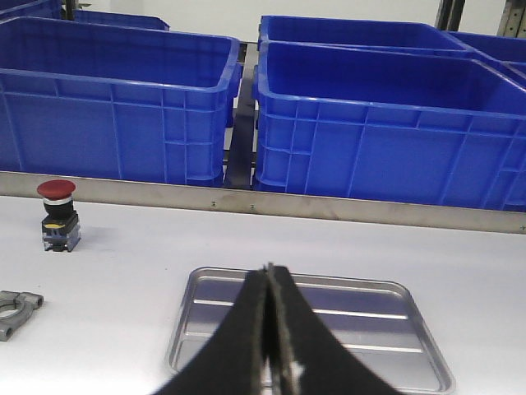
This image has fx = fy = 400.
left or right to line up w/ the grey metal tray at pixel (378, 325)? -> right
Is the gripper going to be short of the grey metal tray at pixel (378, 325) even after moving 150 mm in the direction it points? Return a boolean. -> true
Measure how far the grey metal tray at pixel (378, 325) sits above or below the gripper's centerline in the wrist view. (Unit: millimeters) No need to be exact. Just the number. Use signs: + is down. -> 193
